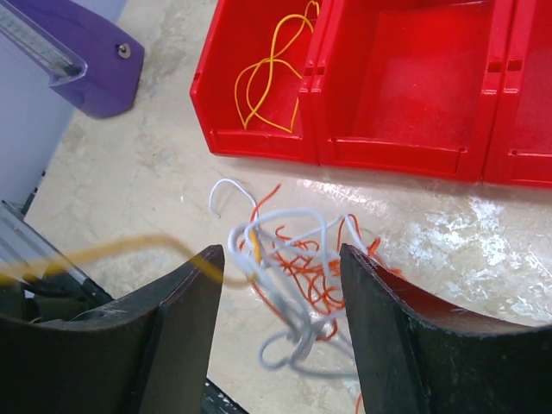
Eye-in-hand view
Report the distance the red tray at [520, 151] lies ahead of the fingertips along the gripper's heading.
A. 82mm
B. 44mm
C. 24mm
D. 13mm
A.
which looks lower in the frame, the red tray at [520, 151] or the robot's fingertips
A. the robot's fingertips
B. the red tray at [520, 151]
A.
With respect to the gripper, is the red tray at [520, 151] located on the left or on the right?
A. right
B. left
A.
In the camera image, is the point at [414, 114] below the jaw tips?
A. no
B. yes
A.
